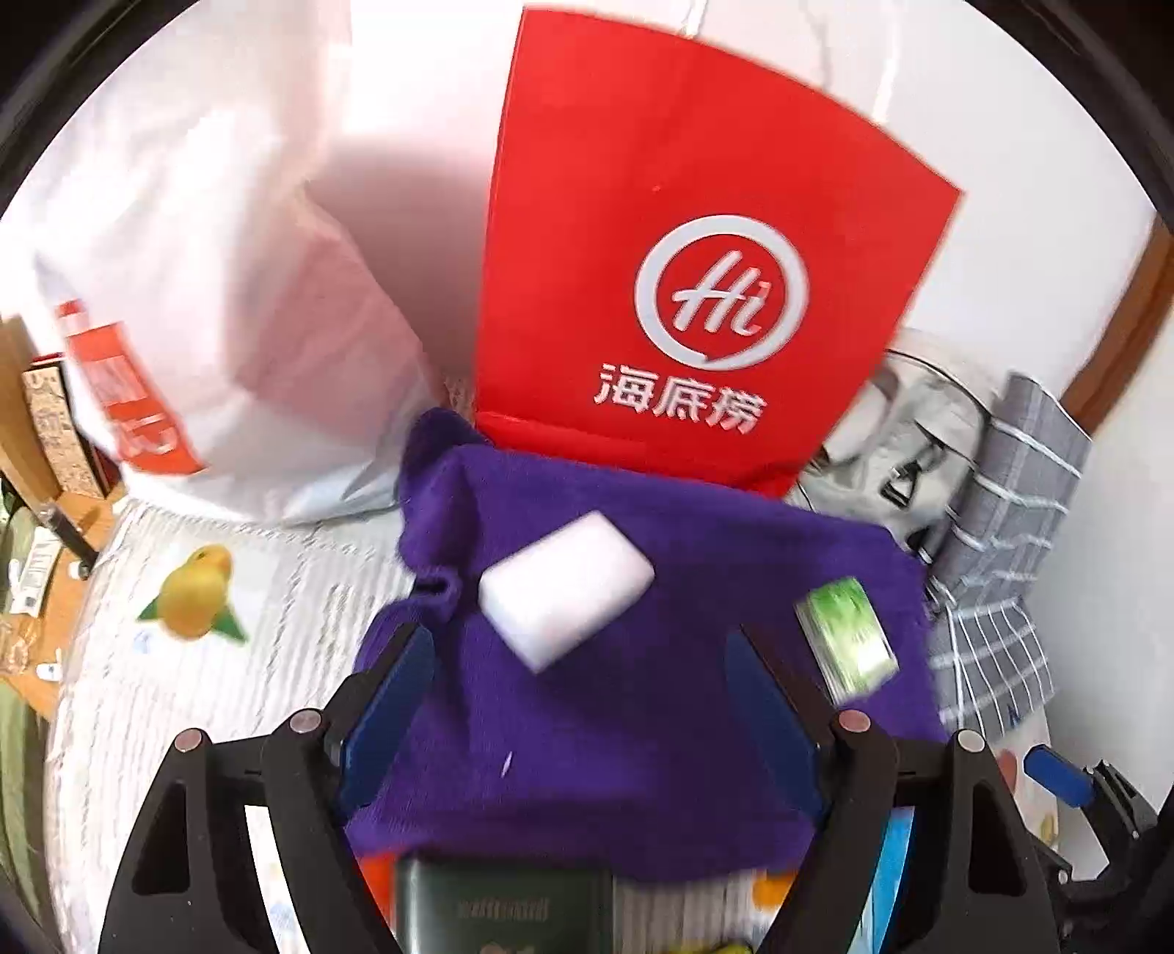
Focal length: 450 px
> I'm about to grab the white sponge block. How wide is it? (Unit: inches) Tell me briefly.
2.2 inches
> So which is further, the white sponge block or the red paper bag? Tell me briefly.
The white sponge block.
> Say the depth of the purple towel. (Unit: inches) Tell me briefly.
I'd estimate 8.2 inches.
> Along whichever side is longest, how long is the white sponge block? (Unit: inches) Tell me briefly.
3.3 inches.
